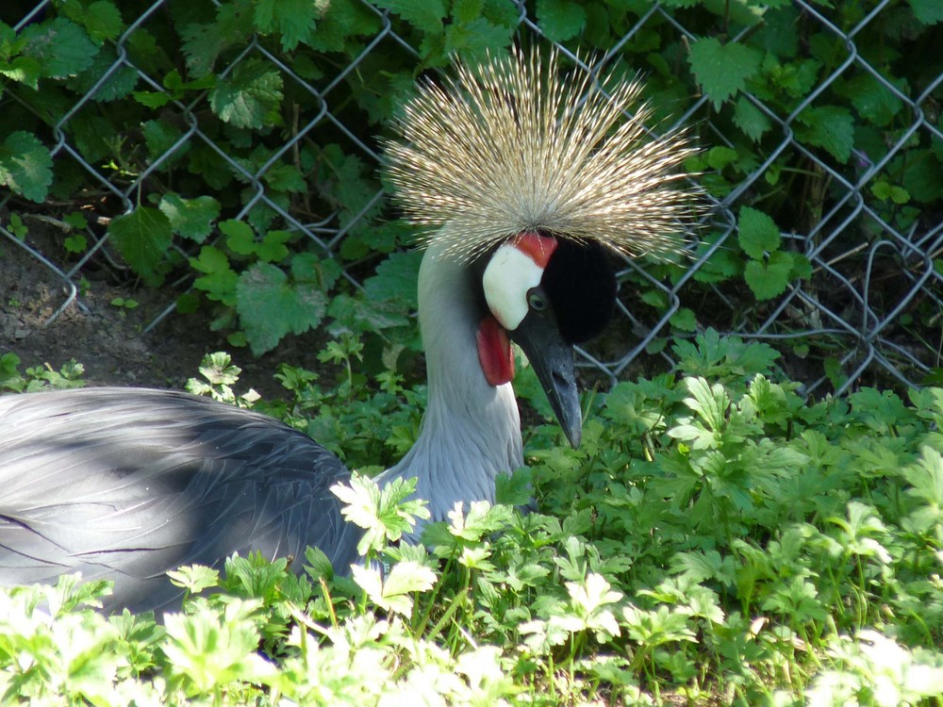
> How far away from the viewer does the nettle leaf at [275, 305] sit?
32.6 in
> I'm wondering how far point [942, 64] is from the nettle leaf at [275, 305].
15.2 in
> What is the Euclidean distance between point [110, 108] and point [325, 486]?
11.9 in
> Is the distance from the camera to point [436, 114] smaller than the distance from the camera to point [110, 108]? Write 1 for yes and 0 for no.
1
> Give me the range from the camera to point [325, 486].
26.1 in
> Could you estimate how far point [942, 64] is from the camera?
34.7 in
